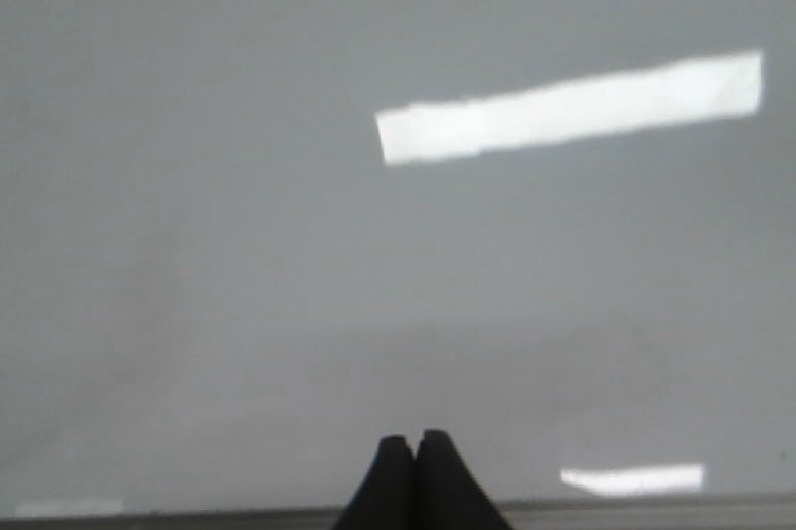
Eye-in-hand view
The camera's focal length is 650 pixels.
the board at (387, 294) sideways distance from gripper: 1.0 cm to the left
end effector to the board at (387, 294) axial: 12.4 cm
